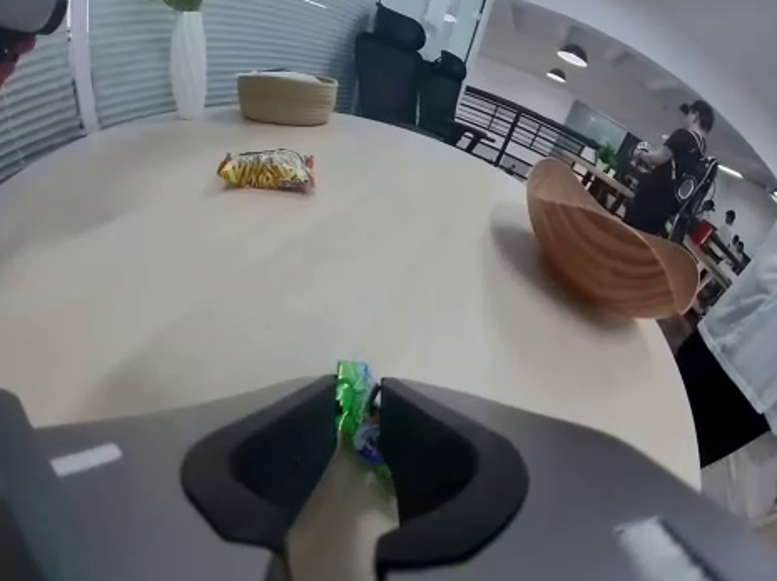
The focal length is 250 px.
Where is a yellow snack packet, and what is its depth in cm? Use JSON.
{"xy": [268, 172], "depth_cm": 23.9}
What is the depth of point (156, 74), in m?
0.418
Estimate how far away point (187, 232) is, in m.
0.182
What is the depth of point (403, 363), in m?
0.136
